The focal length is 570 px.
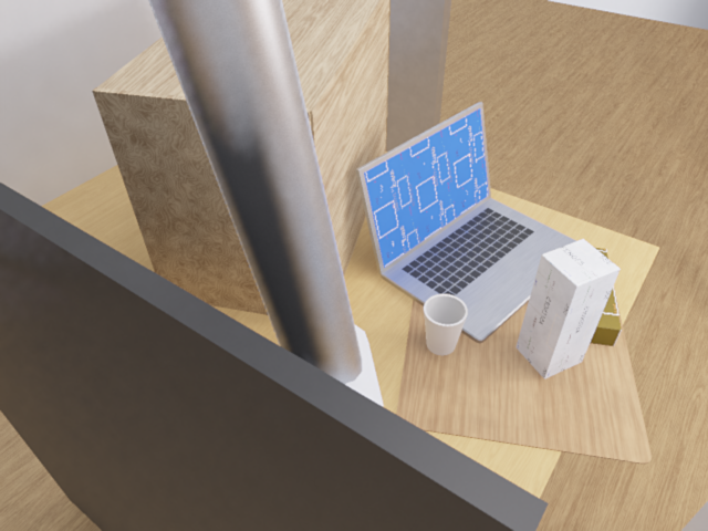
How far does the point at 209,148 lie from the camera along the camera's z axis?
1.376 feet

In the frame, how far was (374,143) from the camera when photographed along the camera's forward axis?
1.146m

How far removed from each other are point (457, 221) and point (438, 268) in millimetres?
147

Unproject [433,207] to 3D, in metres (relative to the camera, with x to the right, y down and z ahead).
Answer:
(0.150, -0.110, 1.071)

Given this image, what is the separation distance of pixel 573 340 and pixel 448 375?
0.624 ft

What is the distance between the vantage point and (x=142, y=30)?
125.4 cm

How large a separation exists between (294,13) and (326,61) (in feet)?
0.681

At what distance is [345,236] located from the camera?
1.000 metres

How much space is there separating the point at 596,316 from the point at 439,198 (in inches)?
15.05

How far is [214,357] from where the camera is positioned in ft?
1.112

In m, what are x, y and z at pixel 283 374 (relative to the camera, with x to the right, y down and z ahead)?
(-0.038, 0.059, 0.309)

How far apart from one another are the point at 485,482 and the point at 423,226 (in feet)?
2.709

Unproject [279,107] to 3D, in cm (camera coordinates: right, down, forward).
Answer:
(-5.2, -11.0, 39.6)

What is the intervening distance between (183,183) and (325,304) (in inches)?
15.39

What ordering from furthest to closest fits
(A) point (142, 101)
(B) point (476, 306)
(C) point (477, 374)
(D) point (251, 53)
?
(B) point (476, 306) > (C) point (477, 374) > (A) point (142, 101) > (D) point (251, 53)

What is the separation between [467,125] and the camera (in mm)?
1076

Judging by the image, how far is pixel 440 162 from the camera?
3.451 feet

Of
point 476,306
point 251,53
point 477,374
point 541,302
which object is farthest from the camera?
point 476,306

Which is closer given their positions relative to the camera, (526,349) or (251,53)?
(251,53)

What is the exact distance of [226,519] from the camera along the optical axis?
1.869ft

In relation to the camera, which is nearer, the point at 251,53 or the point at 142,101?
the point at 251,53

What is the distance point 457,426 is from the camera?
31.69 inches

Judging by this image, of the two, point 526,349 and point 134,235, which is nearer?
point 526,349
